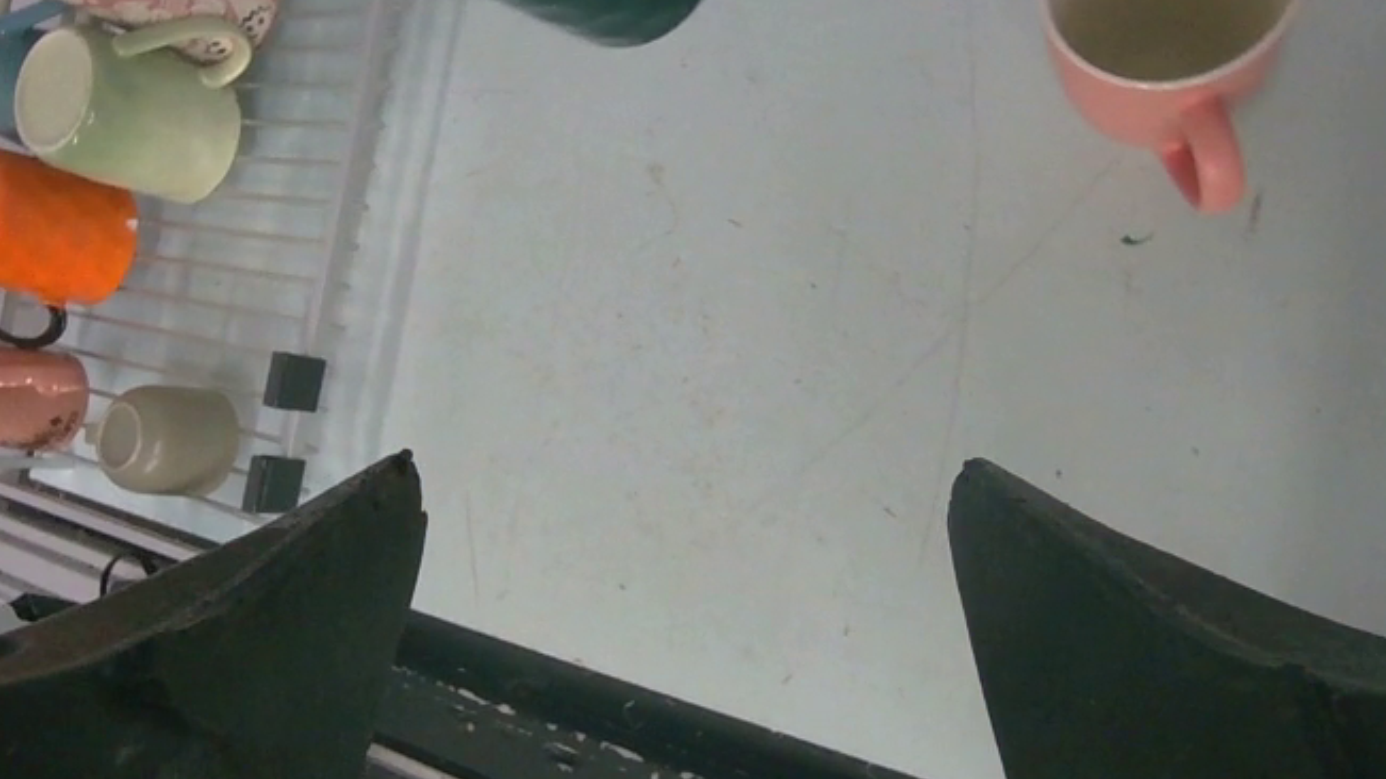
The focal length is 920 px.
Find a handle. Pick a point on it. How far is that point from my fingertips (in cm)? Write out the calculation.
Where the fingertips would meet: at (683, 477), depth ≈ 14.9 cm
Handle: at (1201, 160), depth ≈ 30.8 cm
Ahead = object depth − fingertip depth = 30.8 − 14.9 = 15.9 cm
Right of the fingertips ≈ 17.3 cm
Down from the fingertips ≈ -8.9 cm
Total distance = √(ahead² + right² + down²) = √(15.9² + 17.3² + (-8.9)²) = 25.1 cm
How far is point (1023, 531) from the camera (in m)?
0.117
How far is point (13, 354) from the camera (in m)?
0.580
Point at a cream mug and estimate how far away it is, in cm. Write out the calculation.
Pixel: (124, 111)
Opposite edges: (117, 184), (140, 28)
Apparent size = √((140 − 117)² + (184 − 28)²) = 158 px
Actual size ≈ 9.0 cm
Distance from the camera = focal length × actual size / apparent size = 920 × 9.0 / 158 = 52.4 cm
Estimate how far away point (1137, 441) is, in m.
0.387
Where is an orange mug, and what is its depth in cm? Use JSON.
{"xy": [24, 224], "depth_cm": 54.4}
